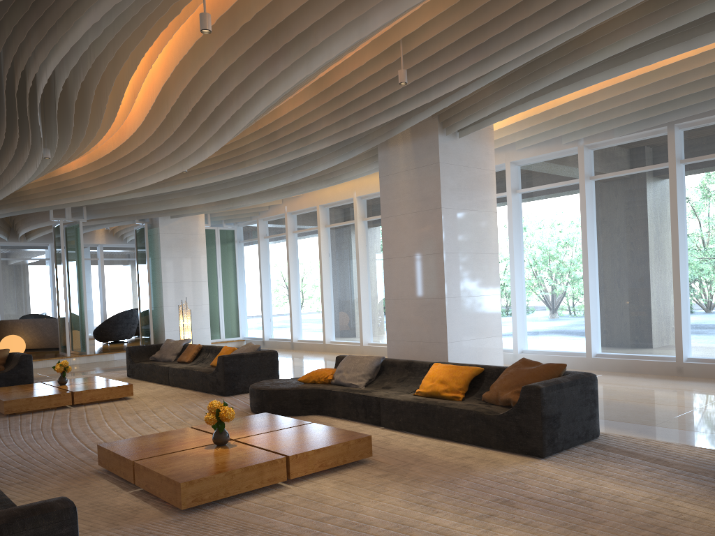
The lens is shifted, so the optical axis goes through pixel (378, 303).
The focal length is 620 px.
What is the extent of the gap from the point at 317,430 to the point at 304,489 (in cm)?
90

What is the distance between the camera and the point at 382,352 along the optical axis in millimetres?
13256

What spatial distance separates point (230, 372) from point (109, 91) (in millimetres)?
3873

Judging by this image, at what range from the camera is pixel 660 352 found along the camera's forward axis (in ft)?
29.7

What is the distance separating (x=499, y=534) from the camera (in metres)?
3.39

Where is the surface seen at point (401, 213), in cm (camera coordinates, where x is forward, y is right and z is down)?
(915, 34, -134)

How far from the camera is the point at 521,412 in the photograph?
4.91 meters

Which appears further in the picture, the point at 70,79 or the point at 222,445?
the point at 70,79

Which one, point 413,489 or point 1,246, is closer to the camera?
point 413,489

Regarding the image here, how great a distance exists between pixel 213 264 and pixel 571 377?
44.8 feet

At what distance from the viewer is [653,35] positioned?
5439 mm

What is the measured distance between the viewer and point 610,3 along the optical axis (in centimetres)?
482

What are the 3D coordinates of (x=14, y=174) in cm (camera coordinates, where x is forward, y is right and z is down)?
(1032, -608, -216)

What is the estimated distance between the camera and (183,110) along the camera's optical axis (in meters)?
8.07

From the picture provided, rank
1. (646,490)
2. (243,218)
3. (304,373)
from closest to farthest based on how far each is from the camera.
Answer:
(646,490), (304,373), (243,218)

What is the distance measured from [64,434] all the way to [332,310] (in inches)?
342

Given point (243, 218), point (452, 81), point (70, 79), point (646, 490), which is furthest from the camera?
point (243, 218)

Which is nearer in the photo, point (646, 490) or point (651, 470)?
point (646, 490)

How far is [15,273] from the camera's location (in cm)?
2029

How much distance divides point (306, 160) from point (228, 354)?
3875 millimetres

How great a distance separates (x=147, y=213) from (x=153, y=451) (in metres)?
12.0

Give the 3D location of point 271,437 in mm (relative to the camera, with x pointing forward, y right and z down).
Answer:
(5056, -879, 1091)

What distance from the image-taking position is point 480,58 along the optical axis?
6.03 m
